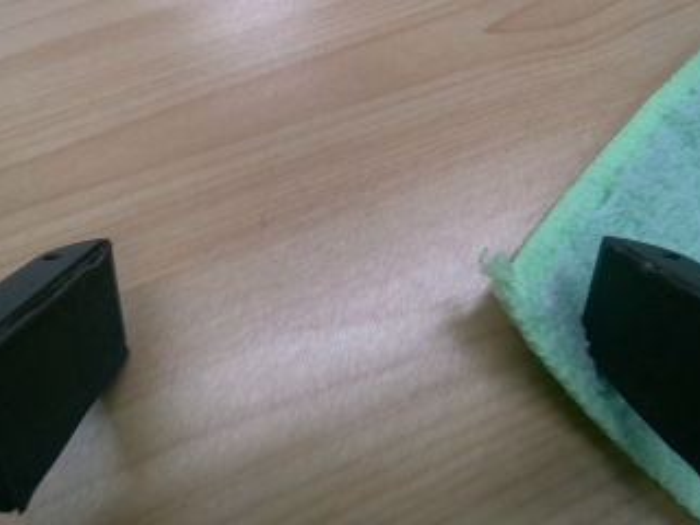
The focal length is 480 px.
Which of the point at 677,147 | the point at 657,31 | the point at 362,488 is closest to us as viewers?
the point at 362,488

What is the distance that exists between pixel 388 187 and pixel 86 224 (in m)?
0.07

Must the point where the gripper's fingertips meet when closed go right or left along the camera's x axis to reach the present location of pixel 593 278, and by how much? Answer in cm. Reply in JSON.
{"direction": "right", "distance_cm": 4.5}

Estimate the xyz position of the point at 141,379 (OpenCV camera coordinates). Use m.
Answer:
(-0.041, 0.023, 0.091)

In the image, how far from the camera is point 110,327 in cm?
7.8

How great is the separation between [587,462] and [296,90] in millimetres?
105

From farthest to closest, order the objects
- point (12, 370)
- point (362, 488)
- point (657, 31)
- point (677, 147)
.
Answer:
point (657, 31), point (677, 147), point (362, 488), point (12, 370)

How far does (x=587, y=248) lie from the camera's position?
9.7 cm

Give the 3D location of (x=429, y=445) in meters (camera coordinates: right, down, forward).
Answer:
(0.015, 0.034, 0.090)

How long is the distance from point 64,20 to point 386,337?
0.407 ft

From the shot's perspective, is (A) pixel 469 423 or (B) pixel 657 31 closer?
(A) pixel 469 423

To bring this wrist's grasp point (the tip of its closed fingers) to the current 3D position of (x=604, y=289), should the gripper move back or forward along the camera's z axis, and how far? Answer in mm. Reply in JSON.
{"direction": "back", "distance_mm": 23}

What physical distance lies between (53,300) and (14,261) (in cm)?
4.8

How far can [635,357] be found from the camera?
0.258 ft

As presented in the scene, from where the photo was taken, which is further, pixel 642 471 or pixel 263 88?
pixel 263 88

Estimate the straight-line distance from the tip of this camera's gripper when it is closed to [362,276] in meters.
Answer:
0.01

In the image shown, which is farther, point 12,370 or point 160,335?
point 160,335

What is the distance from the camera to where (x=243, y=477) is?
86 mm

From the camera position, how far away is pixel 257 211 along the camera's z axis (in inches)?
4.24

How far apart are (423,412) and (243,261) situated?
4.8 centimetres

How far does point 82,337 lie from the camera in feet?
0.23

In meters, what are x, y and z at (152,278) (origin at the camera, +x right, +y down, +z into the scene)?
(-0.043, 0.004, 0.100)

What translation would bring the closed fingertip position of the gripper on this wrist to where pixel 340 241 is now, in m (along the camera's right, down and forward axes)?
(-0.001, 0.000, -0.002)

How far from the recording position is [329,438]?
0.294 ft

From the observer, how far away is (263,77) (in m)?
0.12

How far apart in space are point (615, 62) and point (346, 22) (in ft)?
0.24

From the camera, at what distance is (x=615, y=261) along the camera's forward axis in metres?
0.08
